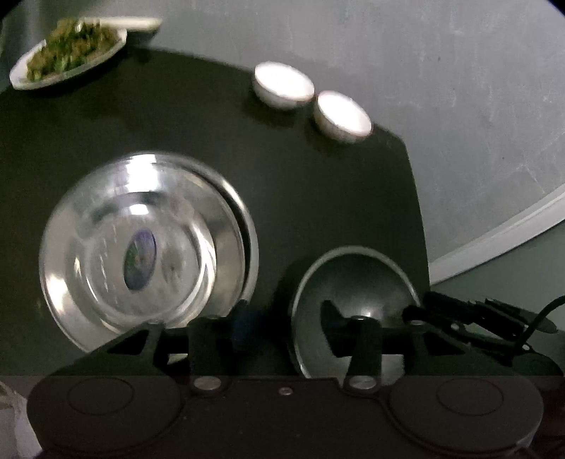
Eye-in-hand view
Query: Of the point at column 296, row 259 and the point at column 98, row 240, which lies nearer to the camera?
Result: The point at column 98, row 240
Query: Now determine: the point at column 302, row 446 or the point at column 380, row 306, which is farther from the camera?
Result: The point at column 380, row 306
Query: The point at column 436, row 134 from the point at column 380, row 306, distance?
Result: 0.378 meters
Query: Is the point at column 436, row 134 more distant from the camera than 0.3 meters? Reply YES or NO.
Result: YES
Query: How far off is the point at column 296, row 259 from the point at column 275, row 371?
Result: 0.106 meters
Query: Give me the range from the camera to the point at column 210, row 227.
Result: 0.208 meters
